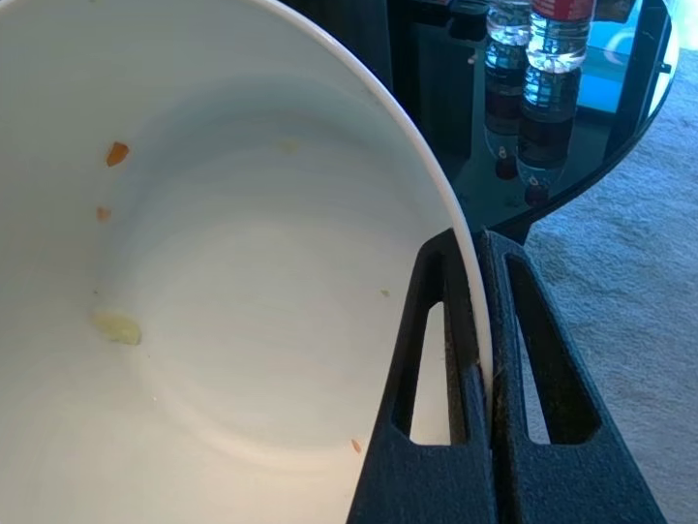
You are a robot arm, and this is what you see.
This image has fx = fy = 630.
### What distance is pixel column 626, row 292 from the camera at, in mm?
around 990 millimetres

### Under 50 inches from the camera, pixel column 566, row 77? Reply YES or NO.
YES

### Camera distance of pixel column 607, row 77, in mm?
around 648 millimetres

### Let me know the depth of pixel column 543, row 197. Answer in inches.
around 20.9 inches

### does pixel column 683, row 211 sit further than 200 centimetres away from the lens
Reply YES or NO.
NO

